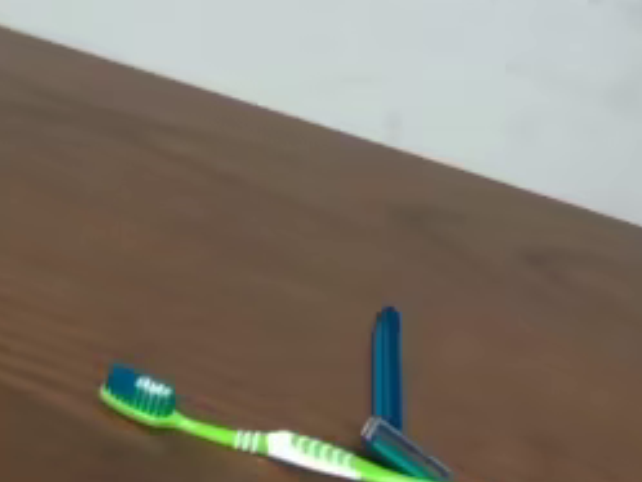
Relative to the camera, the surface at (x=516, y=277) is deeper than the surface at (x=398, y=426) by 0.144m.
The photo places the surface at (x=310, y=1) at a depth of 0.586m.
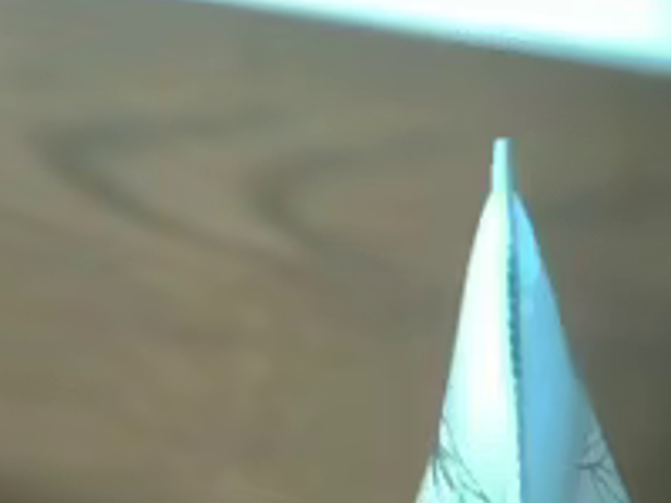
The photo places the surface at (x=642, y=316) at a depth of 0.442m.
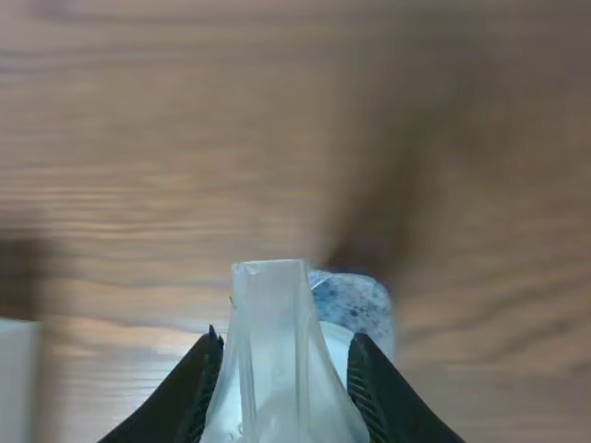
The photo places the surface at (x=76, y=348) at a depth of 0.264m.
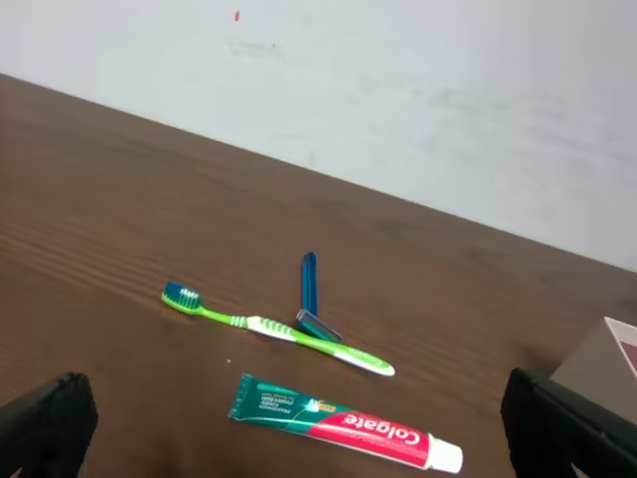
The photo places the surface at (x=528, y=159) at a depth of 0.577m.
